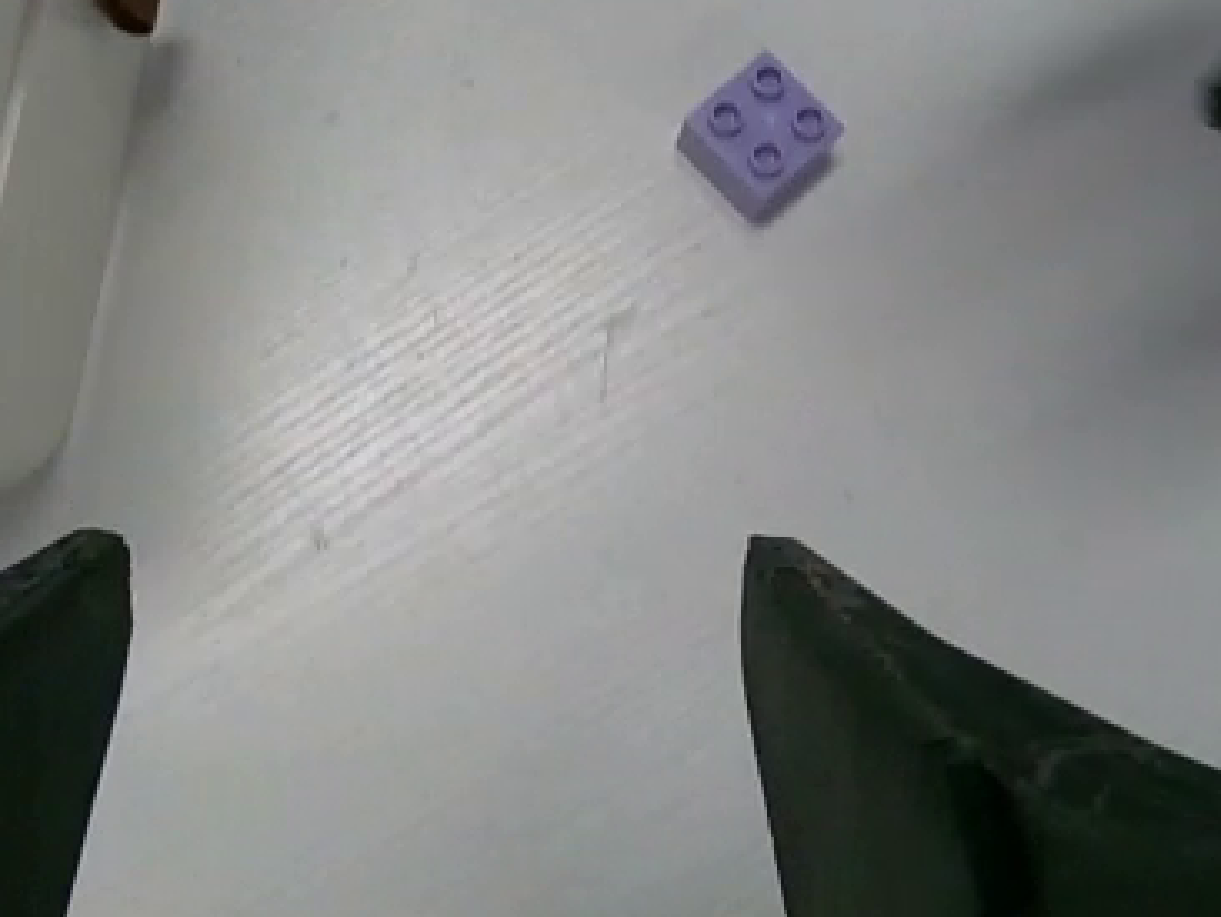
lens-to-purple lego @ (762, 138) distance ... 35.7 centimetres
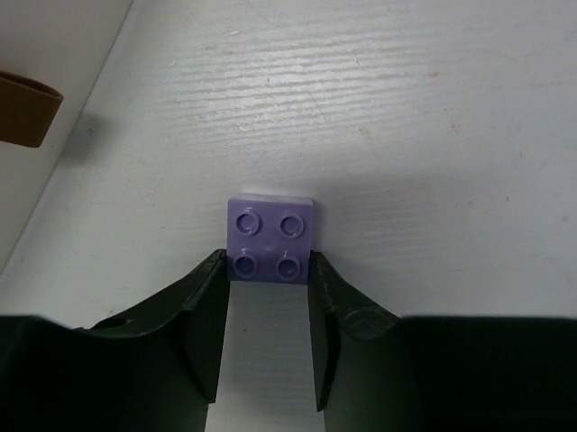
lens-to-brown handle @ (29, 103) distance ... 11.0 centimetres
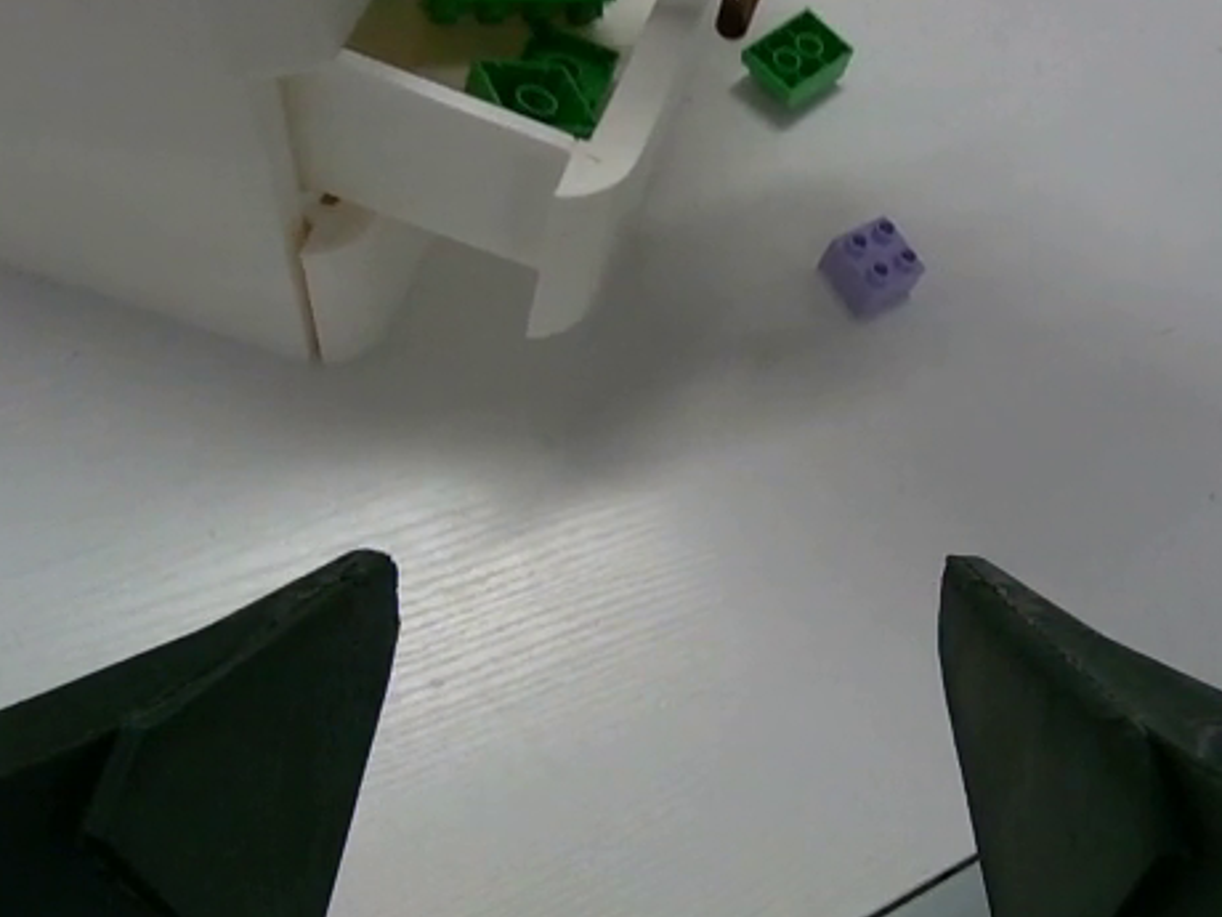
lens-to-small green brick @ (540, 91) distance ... 31.6 centimetres
